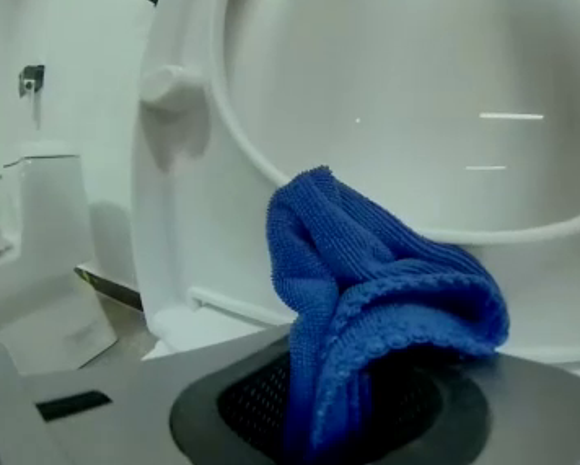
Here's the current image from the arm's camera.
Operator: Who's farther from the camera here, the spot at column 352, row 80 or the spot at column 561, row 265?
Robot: spot at column 352, row 80
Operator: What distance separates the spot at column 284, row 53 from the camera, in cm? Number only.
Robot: 16.4
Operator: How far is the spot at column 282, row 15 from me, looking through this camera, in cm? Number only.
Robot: 16.0
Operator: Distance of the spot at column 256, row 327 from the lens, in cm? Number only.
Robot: 15.9
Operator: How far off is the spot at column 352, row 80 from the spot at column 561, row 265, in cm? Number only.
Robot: 17.3
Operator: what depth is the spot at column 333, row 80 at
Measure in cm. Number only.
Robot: 15.1
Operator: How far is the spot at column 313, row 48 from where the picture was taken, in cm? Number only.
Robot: 15.3
